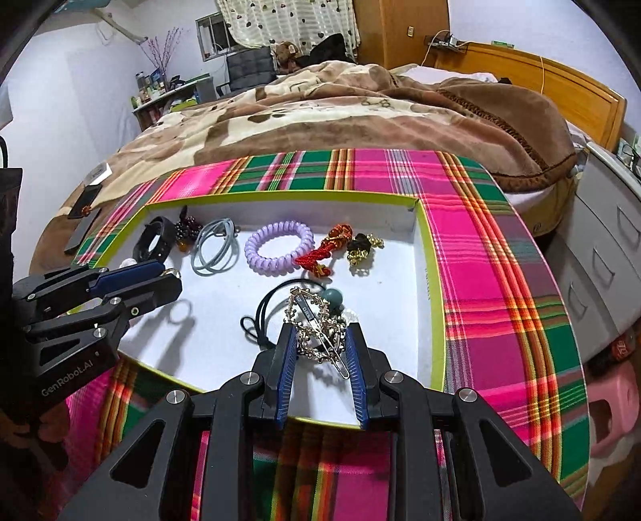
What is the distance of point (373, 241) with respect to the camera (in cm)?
18.0

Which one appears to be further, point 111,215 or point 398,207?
point 111,215

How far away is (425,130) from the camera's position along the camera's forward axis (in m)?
0.487

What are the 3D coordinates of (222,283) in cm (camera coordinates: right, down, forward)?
(-7.2, 1.1, 17.5)

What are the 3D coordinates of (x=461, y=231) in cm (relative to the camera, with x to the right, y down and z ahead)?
(12.3, -3.3, 18.6)

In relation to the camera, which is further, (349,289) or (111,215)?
(111,215)

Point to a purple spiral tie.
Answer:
(278,247)

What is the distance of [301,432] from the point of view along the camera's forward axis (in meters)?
0.107

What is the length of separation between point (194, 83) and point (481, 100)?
7.284 feet

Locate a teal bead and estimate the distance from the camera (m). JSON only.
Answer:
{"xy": [333, 298], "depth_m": 0.142}

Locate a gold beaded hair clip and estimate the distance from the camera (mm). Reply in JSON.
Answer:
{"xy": [316, 320], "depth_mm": 132}

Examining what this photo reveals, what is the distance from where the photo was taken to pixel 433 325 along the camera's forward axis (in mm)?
112

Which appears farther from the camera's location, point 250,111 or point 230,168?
point 250,111

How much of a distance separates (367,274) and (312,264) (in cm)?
3.9

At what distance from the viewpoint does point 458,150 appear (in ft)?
1.339

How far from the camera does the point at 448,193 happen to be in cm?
22.2

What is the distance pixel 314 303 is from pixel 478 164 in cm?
30.1

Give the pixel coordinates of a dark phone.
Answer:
(81, 200)

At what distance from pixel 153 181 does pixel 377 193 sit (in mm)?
396

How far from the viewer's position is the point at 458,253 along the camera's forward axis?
0.560 ft

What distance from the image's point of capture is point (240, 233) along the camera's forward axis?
208 mm
